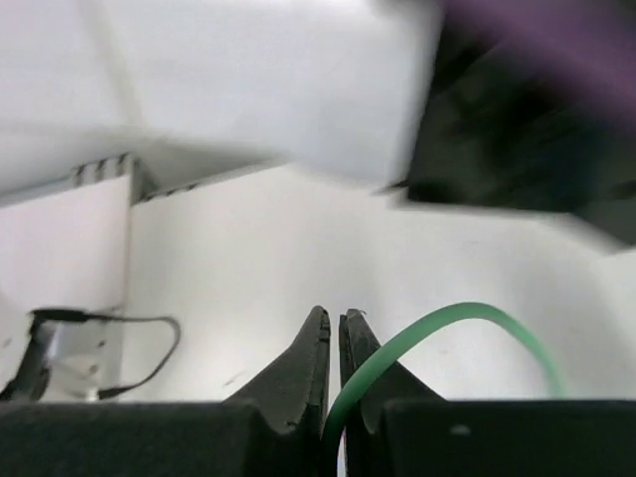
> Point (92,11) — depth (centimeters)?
8.2 centimeters
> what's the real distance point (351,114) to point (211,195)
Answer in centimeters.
54.7 centimeters
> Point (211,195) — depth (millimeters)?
615 millimeters
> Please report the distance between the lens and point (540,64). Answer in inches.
2.9 inches
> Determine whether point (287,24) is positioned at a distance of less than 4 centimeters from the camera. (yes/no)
no
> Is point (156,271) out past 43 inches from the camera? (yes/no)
no
